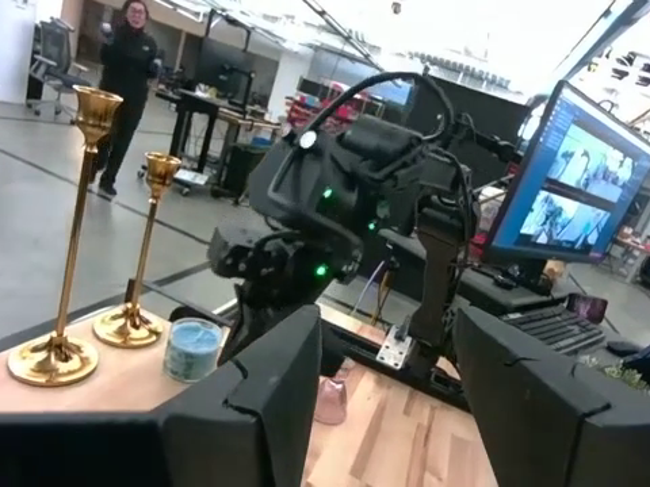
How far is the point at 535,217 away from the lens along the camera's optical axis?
1.169m

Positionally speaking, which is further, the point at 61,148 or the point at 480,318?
the point at 61,148

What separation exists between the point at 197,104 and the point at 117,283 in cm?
242.8

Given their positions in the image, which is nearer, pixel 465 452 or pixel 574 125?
pixel 465 452

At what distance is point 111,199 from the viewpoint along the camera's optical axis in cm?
315.8

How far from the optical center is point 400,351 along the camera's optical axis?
0.921 meters

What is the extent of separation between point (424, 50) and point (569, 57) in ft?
4.742

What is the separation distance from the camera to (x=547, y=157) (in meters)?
1.082

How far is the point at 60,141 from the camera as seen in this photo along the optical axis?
3.962m

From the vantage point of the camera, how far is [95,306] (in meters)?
2.040

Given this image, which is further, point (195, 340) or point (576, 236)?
point (576, 236)

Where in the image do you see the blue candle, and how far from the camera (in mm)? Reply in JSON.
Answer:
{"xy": [195, 351], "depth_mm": 432}

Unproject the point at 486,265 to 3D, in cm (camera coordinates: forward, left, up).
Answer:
(128.6, -48.5, -6.7)

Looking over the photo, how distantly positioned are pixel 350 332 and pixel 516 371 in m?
0.895

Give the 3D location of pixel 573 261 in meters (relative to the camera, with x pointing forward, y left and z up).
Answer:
(1.400, -0.824, -0.061)

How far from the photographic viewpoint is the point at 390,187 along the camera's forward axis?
36.1 cm

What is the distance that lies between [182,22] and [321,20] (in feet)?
4.583

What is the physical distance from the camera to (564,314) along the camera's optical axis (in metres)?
1.253
